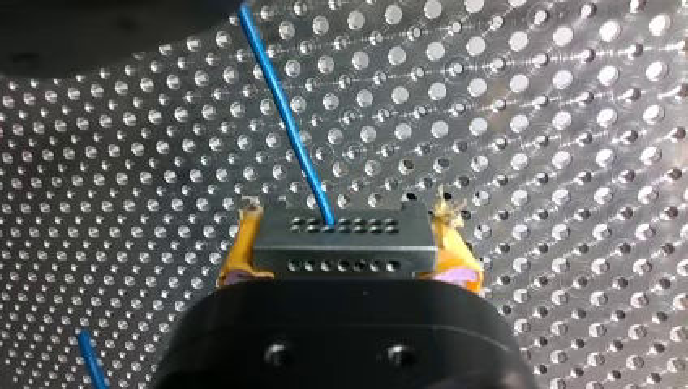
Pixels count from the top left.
> which of the spot at (166, 276) and the grey connector block at pixel (341, 252) does the camera see from farther away
The spot at (166, 276) is further.
> Taking 10 inches as the threshold, is the spot at (403, 271) beyond it from the camera? True or false?
false
> How far are the spot at (365, 362) and the grey connector block at pixel (341, 252) from each other (inches)?
Around 1.7 inches, point to point.
